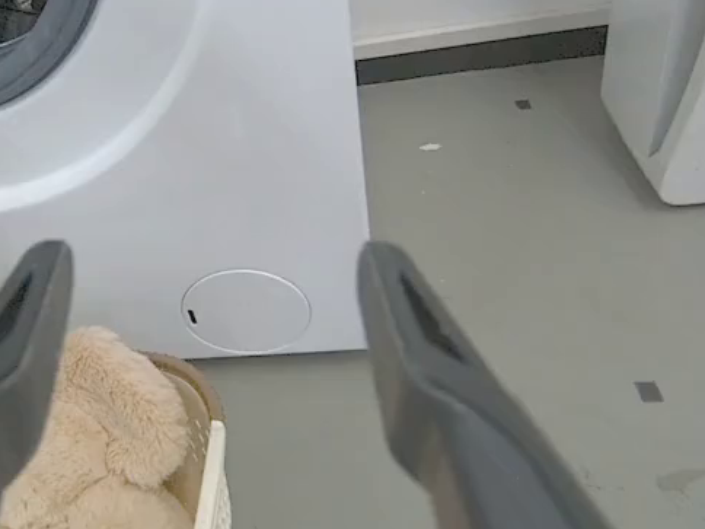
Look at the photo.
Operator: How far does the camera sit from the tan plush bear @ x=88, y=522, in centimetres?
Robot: 46.4cm
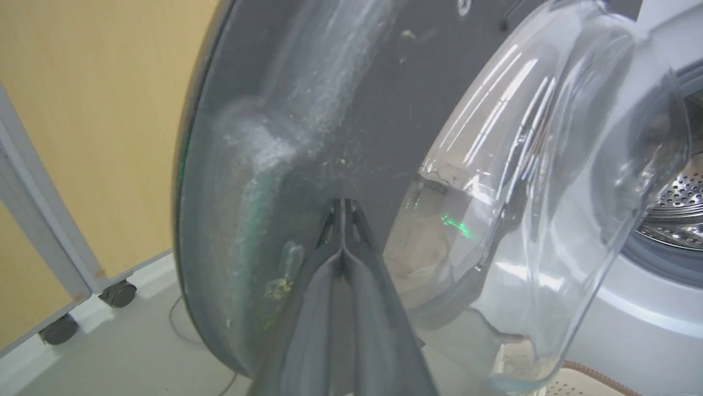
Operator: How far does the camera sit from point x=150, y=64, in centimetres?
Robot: 58.5cm
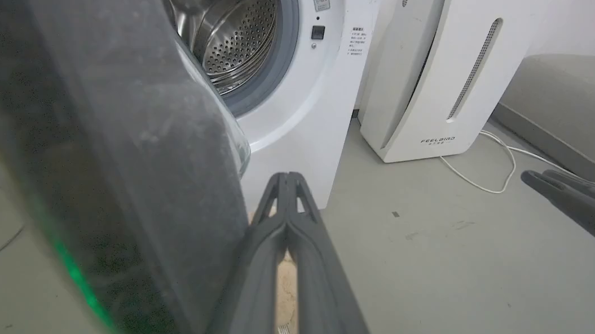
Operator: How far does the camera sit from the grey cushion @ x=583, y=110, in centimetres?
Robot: 103.3cm
